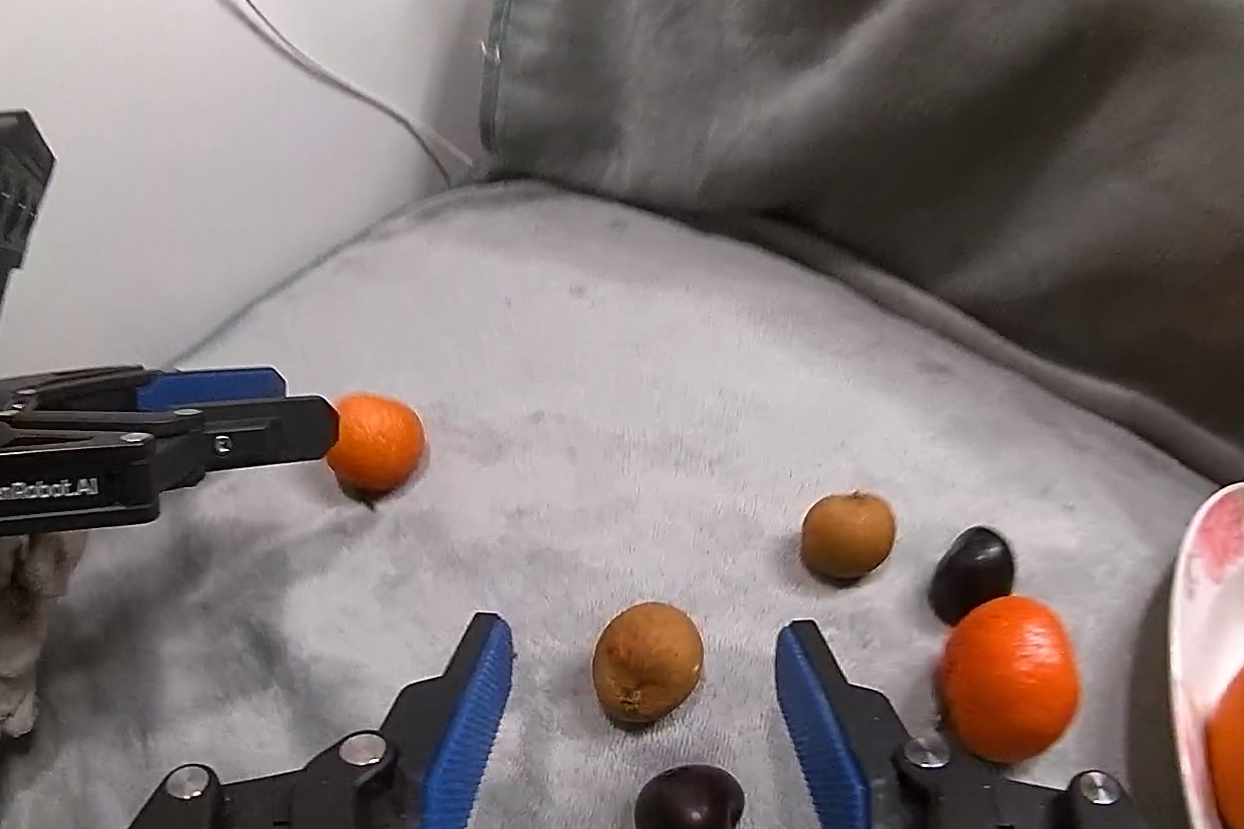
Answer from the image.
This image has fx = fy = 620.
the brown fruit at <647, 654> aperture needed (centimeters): 2.8
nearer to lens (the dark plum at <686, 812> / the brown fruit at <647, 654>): dark plum
